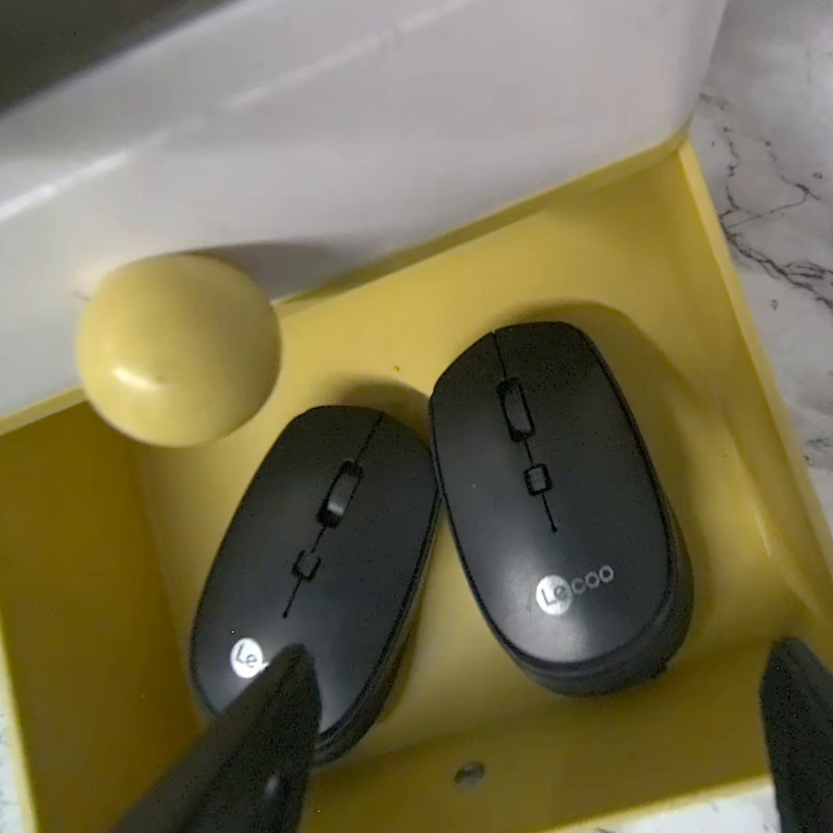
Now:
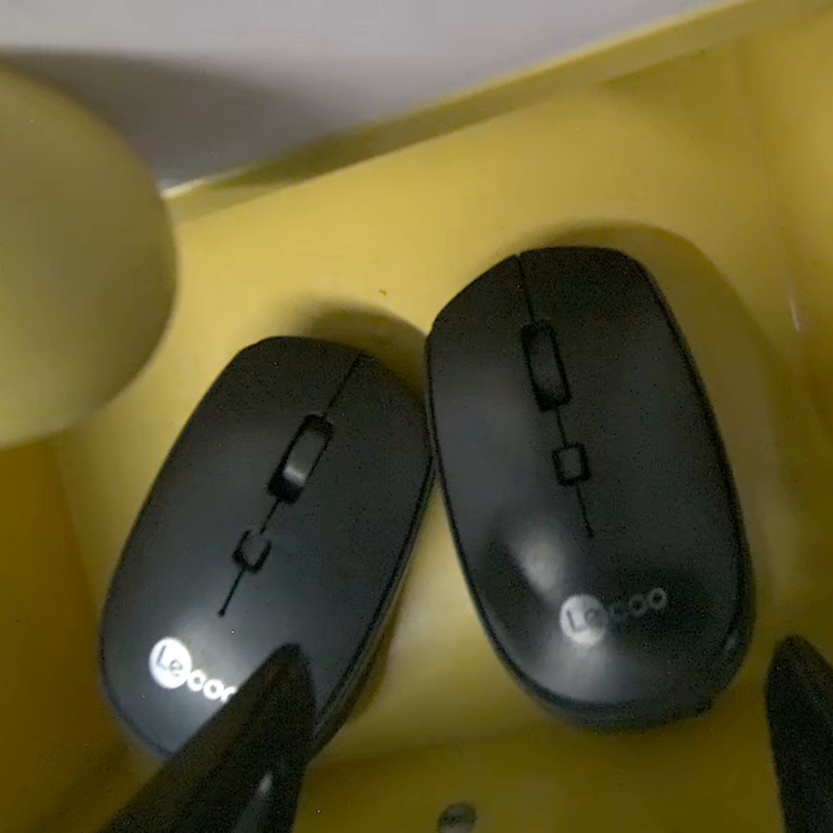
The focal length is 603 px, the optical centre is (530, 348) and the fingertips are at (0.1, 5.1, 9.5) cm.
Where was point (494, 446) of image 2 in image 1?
[482, 471]
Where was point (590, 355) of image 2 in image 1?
[548, 400]
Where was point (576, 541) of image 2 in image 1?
[544, 535]
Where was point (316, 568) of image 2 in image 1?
[355, 577]
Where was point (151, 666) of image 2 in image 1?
[232, 661]
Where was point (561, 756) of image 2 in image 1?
[555, 727]
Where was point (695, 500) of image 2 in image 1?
[628, 497]
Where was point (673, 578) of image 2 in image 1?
[617, 559]
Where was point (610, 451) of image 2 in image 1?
[566, 468]
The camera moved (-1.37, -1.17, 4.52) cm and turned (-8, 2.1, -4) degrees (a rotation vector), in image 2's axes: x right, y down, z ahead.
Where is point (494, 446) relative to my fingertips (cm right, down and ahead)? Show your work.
Same point in image 1: (482, 471)
Lens distortion: small, but non-square pixels can throw off triangulation
Estimated depth ≈ 12.2 cm
Right of the camera ≈ -0.7 cm
Down from the camera ≈ 1.8 cm
From the fingertips = (right, down, depth) - fingertips = (-0.7, 1.8, 12.2) - (0.1, 5.1, 9.5) = (-0.8, -3.3, 2.7) cm
If I closed now, would that point be between the fingertips? no
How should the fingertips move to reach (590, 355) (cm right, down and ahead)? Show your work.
Same point in image 1: (548, 400)
Lens distortion: small
With the camera's turn undone = (548, 400) rotated by (8, -2.1, 4) degrees = (525, 316)
Parallax in x = 525 - 590 = -65 px
Pixels from centre = 525 - 530 = -5 px
Depth = (focal length × move right - pixels from centre × move ahead) / parallax = (603 × (-1.37) - (-5) × 4.52) / (-65) = (-826.11 - (-22.6)) / (-65) = -803.51 / (-65) = 12.4 cm
Right of the camera = (x - centre x) × depth / focal length = (590 - 530) × 12.4 / 603 = 1.2 cm
Down from the camera = (y - centre y) × depth / focal length = (355 - 348) × 12.4 / 603 = 0.1 cm
From the fingertips = (right, down, depth) - fingertips = (1.2, 0.1, 12.4) - (0.1, 5.1, 9.5) = (1.1, -5.0, 2.9) cm
If I closed now, would that point be between the fingertips? no
